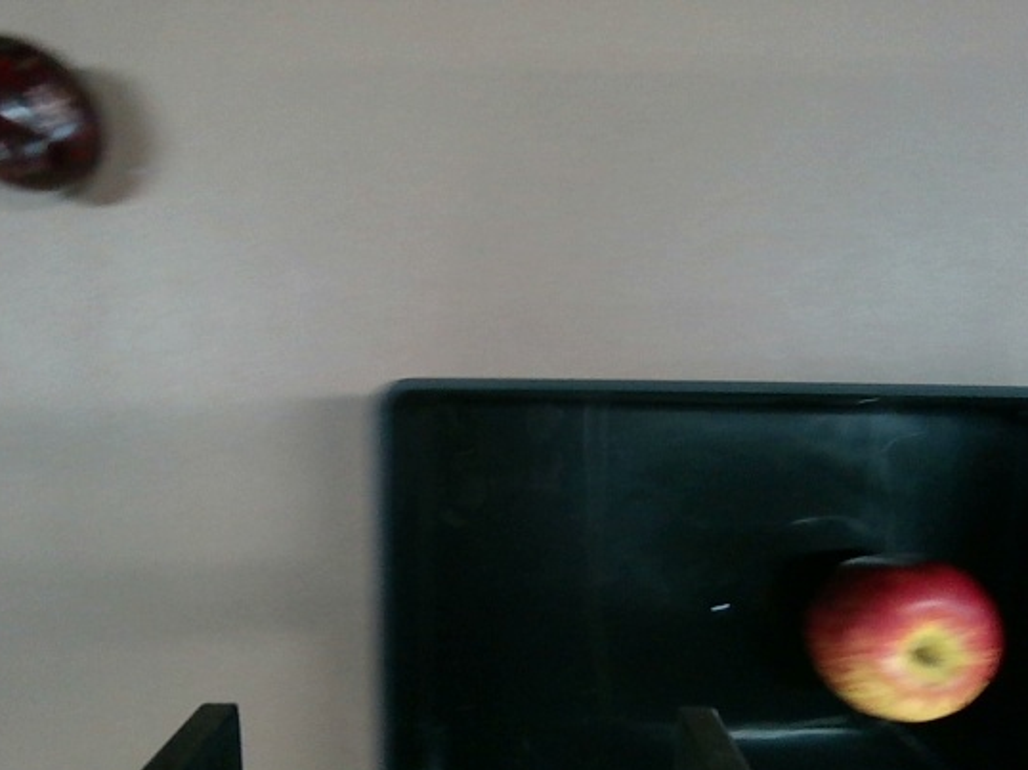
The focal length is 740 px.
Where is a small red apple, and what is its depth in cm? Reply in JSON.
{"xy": [904, 639], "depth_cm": 31.2}
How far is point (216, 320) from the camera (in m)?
0.36
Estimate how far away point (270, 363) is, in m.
0.36
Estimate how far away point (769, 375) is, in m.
0.36
